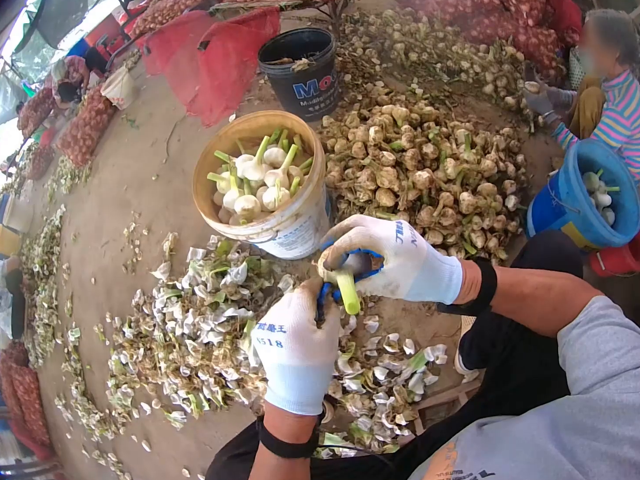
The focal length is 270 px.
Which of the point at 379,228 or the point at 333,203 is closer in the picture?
the point at 379,228

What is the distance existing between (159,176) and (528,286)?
1462mm

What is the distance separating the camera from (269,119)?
0.647 meters

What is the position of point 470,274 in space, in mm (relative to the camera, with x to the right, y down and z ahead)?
(168, 39, 270)

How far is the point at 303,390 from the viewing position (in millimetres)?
242

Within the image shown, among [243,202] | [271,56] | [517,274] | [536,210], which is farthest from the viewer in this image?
[271,56]

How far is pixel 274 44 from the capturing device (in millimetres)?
853

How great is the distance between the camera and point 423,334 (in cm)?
75.1

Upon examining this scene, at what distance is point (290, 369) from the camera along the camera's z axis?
0.238m

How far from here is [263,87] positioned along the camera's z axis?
1.226 meters

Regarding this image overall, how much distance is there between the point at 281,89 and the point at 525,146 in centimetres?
112.0

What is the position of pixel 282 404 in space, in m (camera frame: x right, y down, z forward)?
(-0.044, 0.174, 0.249)

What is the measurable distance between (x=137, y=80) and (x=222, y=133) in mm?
2078

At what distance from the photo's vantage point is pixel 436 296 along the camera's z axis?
0.913ft

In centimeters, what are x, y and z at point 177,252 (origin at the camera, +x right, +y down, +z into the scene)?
(-59.4, 5.0, 101.5)

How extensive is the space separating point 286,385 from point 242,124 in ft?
2.074

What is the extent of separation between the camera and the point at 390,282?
274 mm

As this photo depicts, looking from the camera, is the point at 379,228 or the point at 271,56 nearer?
the point at 379,228

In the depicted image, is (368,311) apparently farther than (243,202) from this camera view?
Yes

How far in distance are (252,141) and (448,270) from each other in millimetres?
637

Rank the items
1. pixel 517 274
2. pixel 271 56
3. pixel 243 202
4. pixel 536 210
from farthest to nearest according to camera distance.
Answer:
pixel 271 56
pixel 536 210
pixel 243 202
pixel 517 274

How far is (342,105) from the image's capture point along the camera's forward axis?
3.523 feet

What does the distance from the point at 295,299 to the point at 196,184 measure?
488 millimetres
